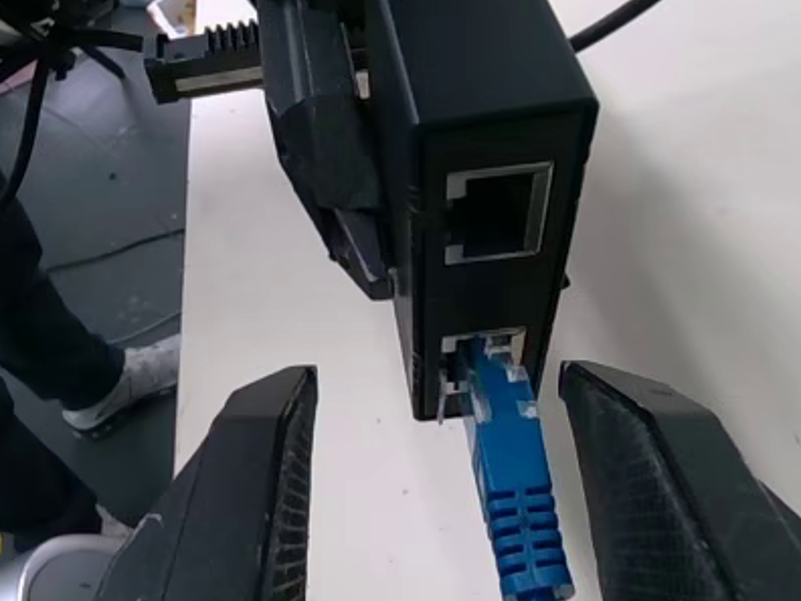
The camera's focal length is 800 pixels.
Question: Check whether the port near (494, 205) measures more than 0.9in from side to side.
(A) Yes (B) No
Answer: B

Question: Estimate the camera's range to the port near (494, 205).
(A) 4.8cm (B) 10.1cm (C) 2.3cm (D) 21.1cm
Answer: B

